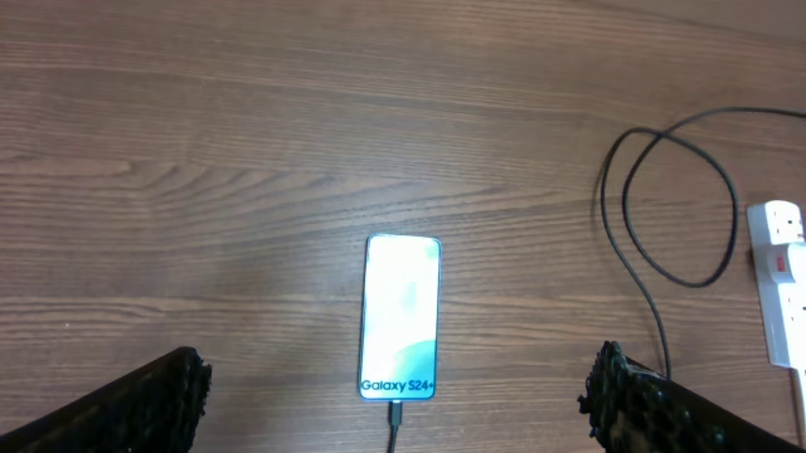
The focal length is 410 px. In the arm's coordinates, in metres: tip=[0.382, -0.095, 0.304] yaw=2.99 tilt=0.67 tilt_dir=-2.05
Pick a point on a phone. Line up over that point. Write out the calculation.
Phone: pixel (404, 257)
Where the gripper would land: (319, 316)
Offset right in the image ≈ 0.081 m
Offset up in the image ≈ 0.059 m
Image right, in the arm's axes = (cos(yaw), sin(yaw)) = (cos(2.99), sin(2.99)) = (-0.989, 0.151)
Image up, in the arm's axes = (-sin(yaw), cos(yaw)) = (-0.151, -0.989)
Move = offset right * image right + offset up * image up = 0.081 * (-0.989, 0.151) + 0.059 * (-0.151, -0.989) = (-0.089, -0.046) m
Target = tip + move = (0.382, -0.095) + (-0.089, -0.046) = (0.293, -0.141) m
Length of the move = sqrt((-0.089)^2 + (-0.046)^2) = 0.100 m
Lined up already (within 0.02 m)? 0.100 >= 0.02, so no
